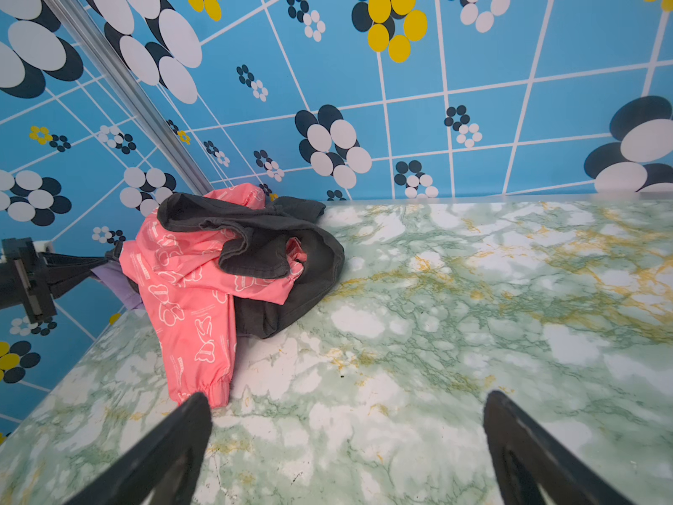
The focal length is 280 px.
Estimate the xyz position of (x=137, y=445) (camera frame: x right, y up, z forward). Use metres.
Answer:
(-0.054, -0.049, 0.079)

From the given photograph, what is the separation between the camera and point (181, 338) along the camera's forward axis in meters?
0.42

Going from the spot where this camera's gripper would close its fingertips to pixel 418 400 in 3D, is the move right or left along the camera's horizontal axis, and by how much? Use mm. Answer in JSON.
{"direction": "right", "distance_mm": 87}

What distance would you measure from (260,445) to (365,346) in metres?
0.16

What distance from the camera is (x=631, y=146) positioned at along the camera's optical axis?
1.195 feet

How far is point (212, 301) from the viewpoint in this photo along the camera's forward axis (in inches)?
16.11

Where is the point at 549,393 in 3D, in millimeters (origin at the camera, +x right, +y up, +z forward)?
(203, -126, 266)

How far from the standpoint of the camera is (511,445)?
0.07 metres

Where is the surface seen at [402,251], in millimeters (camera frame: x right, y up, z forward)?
(108, 2, 452)

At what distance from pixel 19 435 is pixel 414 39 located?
0.85 metres

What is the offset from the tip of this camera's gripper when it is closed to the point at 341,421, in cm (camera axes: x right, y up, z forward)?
(0.5, -12.8, 22.1)

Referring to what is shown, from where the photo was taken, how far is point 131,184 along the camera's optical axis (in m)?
0.72

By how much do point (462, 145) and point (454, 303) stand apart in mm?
254

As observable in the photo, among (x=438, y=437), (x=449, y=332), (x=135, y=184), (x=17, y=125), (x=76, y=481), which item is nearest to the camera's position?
(x=438, y=437)

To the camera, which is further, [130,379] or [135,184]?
[135,184]

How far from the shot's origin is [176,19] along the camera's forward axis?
51.9cm

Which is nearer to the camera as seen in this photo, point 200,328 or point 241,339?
point 200,328

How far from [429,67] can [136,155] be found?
717mm

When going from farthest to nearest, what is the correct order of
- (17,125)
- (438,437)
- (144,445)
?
(17,125) > (438,437) > (144,445)

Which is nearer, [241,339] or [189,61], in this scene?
[241,339]

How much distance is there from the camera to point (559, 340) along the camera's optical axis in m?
0.29

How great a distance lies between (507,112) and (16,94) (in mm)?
884

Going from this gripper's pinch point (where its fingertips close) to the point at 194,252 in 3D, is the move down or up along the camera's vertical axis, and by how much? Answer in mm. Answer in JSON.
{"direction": "up", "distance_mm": 49}

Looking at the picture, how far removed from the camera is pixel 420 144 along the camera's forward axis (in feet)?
1.60

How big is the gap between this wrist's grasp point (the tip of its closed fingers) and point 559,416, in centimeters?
27.0

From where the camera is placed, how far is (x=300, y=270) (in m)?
0.43

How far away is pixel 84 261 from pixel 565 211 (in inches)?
28.75
